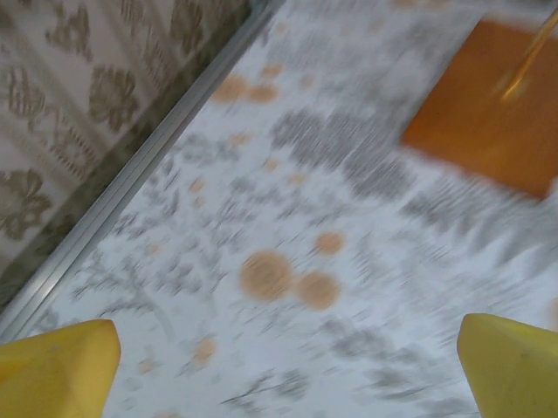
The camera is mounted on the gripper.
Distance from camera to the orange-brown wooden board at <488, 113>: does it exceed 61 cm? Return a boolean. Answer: False
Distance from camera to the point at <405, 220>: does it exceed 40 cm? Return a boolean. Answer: False
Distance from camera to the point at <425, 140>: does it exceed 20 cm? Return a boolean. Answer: True
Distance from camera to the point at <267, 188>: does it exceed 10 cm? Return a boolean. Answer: True
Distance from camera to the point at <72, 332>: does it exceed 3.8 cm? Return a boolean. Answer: True
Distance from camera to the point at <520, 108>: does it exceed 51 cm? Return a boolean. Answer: False
